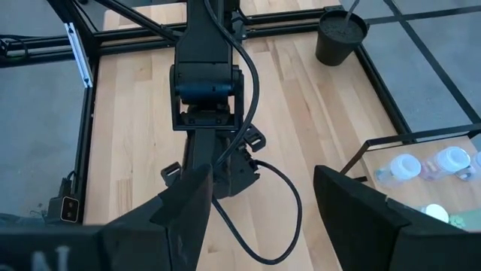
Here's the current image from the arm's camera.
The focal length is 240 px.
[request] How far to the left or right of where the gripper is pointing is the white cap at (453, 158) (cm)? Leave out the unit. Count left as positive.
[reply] -28
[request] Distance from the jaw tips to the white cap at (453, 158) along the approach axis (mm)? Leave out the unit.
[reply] 202
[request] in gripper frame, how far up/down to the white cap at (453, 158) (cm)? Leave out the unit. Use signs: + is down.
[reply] 9
